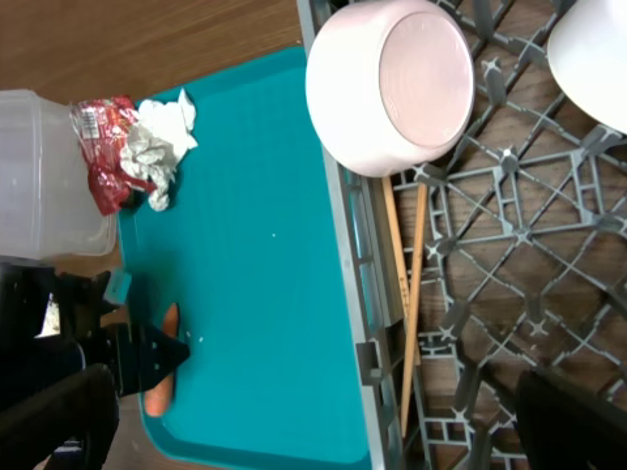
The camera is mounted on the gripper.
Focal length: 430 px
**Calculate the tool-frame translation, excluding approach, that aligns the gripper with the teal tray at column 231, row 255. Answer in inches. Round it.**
Move 4 inches left and 5 inches down.

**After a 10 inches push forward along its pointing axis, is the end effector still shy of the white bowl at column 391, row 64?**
No.

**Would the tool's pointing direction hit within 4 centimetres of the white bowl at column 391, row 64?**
No.

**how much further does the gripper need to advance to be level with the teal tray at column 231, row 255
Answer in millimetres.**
It's 326 millimetres.

